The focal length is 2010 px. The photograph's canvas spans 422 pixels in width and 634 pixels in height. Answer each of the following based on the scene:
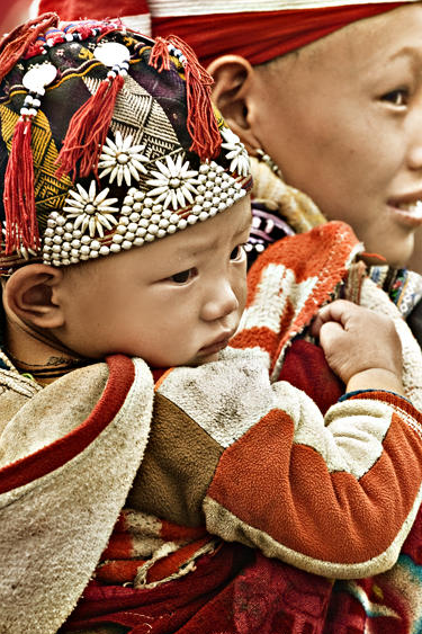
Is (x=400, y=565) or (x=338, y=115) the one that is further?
(x=338, y=115)

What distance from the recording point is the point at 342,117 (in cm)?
319

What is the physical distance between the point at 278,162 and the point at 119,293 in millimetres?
978

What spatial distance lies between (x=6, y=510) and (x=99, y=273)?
13.4 inches

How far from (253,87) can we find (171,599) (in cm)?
112

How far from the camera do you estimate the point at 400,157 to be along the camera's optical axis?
3238 mm

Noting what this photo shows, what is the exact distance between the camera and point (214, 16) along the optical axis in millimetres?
3194

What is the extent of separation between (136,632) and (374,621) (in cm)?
45

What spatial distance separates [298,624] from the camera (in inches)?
97.3

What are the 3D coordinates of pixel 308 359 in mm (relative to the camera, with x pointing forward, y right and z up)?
(2774, 135, -59)

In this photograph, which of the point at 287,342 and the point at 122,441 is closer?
the point at 122,441

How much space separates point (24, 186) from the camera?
226 centimetres

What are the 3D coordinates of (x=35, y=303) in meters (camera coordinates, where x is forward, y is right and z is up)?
(2.44, -0.21, 0.02)

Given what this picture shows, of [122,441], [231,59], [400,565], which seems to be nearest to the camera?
[122,441]

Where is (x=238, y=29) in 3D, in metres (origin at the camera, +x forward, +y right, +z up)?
(3.19, 0.04, 0.45)

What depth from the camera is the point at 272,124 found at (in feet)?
10.7

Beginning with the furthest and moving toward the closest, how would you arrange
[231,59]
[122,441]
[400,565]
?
[231,59], [400,565], [122,441]

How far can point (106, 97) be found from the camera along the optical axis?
227cm

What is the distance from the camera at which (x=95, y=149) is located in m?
2.25

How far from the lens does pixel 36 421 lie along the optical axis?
7.44 feet

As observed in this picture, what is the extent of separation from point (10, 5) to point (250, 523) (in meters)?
4.38

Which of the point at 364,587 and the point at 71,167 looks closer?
the point at 71,167

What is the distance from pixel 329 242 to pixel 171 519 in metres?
0.75
